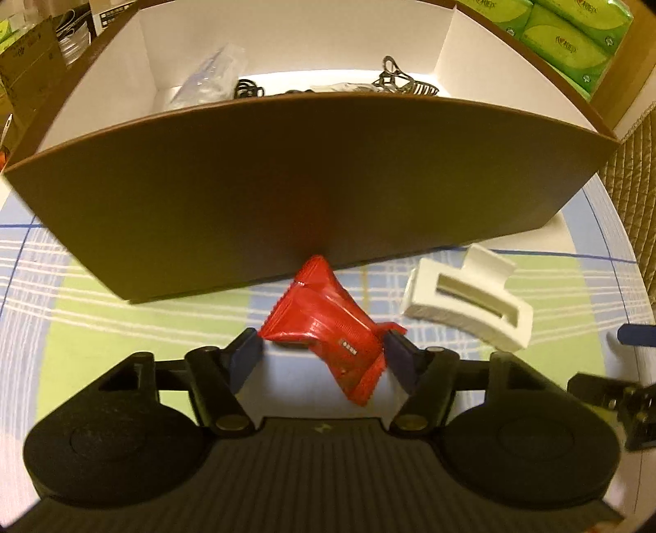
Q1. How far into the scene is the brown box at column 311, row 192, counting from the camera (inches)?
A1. Roughly 4.7 inches from the viewpoint.

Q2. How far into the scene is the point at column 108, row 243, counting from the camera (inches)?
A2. Roughly 4.3 inches from the viewpoint.

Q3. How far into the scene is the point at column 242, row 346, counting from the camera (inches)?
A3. Roughly 4.7 inches from the viewpoint.

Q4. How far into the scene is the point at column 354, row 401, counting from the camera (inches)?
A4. Roughly 5.7 inches from the viewpoint.

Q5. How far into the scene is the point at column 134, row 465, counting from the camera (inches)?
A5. Roughly 1.6 inches from the viewpoint.

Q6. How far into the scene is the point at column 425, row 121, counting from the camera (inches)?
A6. Roughly 3.8 inches from the viewpoint.

